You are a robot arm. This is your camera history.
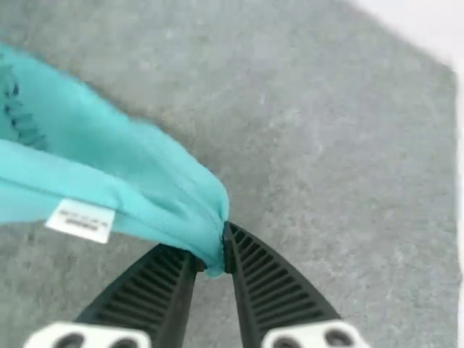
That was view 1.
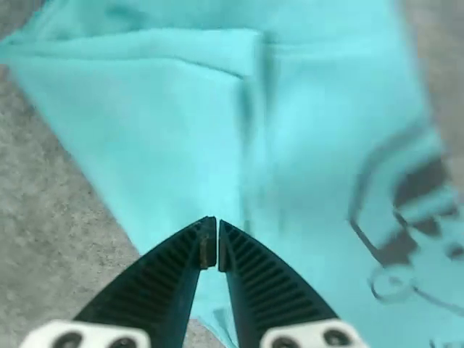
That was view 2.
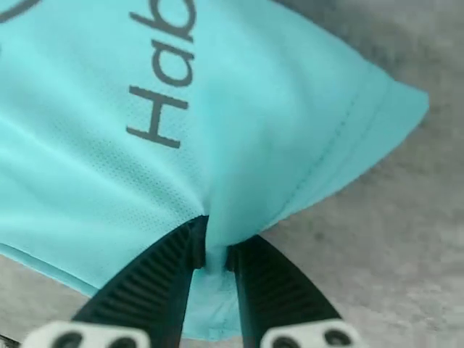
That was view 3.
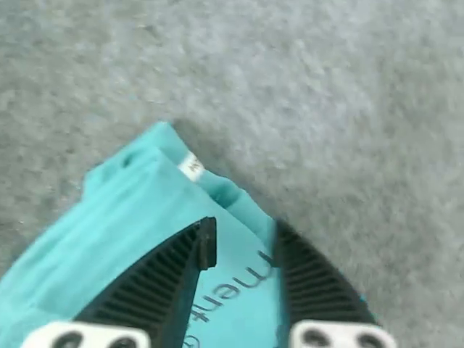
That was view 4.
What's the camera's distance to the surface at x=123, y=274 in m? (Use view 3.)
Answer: 0.094
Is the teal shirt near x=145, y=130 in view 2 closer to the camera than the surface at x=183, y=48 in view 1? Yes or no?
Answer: yes
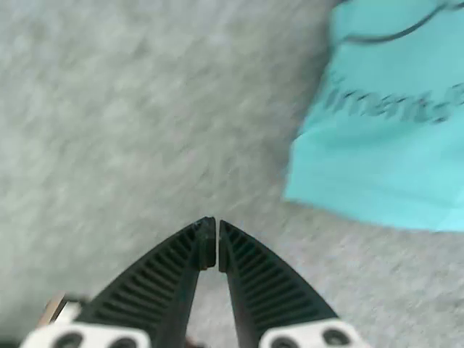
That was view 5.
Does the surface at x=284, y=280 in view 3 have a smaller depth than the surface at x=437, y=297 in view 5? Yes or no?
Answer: yes
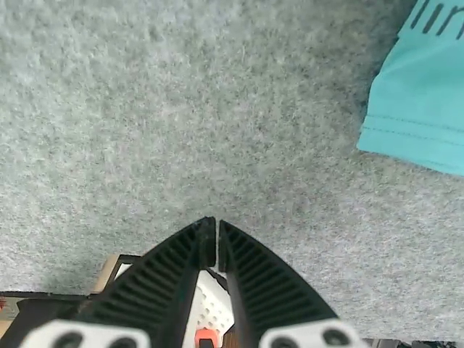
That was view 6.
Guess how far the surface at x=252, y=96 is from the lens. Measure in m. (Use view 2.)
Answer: 0.132
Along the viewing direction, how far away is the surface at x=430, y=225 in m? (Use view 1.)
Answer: 0.416
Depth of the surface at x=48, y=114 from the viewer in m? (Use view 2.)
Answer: 0.139
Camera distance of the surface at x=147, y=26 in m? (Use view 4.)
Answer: 0.160
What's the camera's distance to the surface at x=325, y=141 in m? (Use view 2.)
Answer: 0.149
